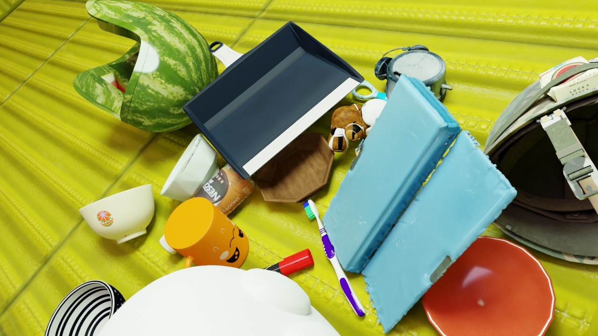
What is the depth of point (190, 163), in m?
0.674
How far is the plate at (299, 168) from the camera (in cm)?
65.1
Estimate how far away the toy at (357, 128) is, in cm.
61.8
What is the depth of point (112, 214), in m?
0.675
